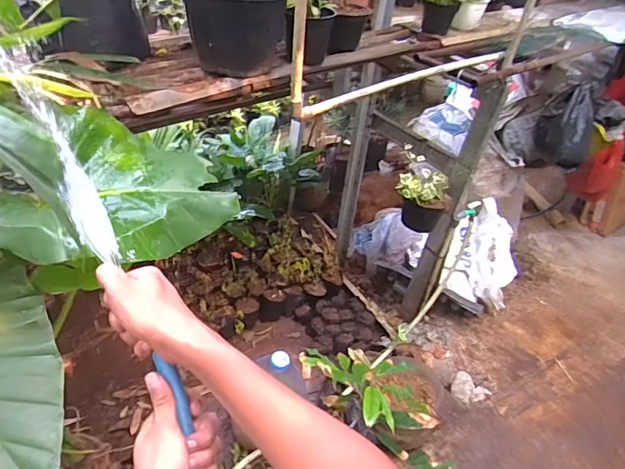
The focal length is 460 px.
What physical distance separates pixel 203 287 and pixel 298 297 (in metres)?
0.43

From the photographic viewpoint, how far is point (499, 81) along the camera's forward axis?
4.598 feet

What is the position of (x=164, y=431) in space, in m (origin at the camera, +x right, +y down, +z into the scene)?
(-0.132, 0.176, 0.408)

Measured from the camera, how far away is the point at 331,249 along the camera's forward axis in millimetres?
2248

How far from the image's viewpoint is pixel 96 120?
0.85 metres

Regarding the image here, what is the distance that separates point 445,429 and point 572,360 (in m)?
0.82

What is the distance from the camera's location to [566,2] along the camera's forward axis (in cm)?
223.5

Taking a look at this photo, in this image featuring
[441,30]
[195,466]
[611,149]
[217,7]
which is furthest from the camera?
[611,149]

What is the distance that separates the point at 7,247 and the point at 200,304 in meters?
1.33

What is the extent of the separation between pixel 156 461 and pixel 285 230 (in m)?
2.01

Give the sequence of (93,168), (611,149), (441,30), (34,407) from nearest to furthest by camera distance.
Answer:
(34,407) → (93,168) → (441,30) → (611,149)

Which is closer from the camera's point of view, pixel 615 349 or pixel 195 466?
pixel 195 466

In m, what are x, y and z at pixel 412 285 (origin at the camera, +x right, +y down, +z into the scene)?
(0.463, 0.237, 2.099)

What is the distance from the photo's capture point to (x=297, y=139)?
2.30 meters

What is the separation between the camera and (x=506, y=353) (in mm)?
2046

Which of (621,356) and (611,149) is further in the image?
(611,149)

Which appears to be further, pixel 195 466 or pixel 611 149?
pixel 611 149

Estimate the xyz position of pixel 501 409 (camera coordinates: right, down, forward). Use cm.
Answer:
(74.6, 69.2, 179.6)

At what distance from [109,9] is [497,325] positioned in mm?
1988

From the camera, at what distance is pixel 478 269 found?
2182mm

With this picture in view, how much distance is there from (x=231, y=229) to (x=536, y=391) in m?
1.52

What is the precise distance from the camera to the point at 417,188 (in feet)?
5.00

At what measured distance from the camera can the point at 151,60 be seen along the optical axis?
1.14 meters
